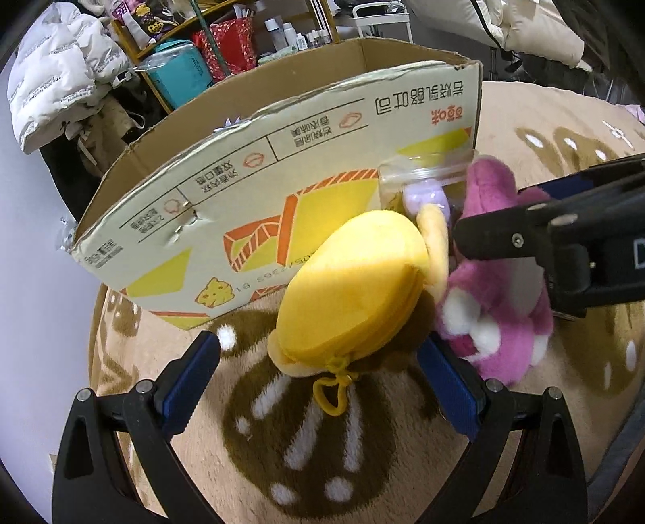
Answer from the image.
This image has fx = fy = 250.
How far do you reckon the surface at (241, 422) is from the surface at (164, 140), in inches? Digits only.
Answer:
9.4
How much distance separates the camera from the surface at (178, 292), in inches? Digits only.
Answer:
5.2
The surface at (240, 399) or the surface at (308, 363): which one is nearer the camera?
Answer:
surface at (308, 363)
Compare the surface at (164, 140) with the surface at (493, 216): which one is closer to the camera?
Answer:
surface at (493, 216)
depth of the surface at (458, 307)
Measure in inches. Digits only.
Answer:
3.4
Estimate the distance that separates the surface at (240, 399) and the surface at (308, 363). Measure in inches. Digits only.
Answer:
3.1
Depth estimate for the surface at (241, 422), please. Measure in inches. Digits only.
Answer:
5.1
